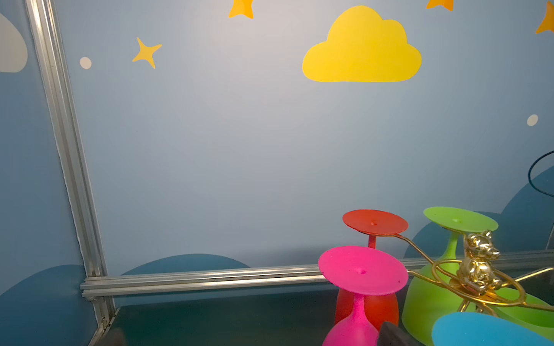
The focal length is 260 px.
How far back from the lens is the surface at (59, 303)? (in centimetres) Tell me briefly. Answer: Somewhere near 44 centimetres.
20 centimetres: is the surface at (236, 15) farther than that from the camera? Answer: Yes
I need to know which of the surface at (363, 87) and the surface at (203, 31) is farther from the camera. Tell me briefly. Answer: The surface at (363, 87) is the farther one.
